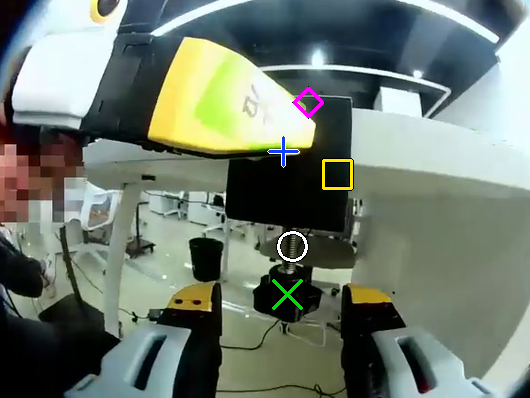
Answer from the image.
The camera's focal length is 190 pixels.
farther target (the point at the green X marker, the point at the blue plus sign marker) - The point at the green X marker
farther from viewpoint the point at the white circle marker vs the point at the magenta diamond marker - The point at the white circle marker
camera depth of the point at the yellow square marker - 2.5 inches
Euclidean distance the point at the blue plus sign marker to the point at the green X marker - 2.6 inches
